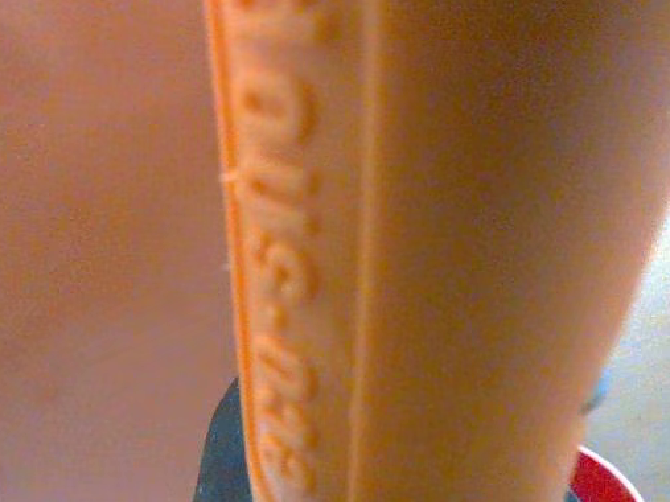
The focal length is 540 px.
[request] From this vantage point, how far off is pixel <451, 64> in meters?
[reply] 0.043
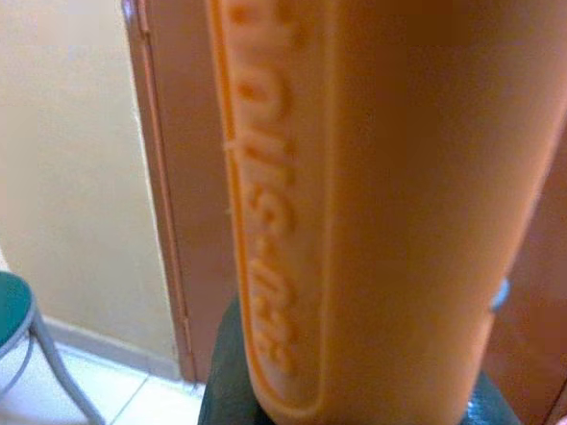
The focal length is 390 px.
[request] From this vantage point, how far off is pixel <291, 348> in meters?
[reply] 0.060
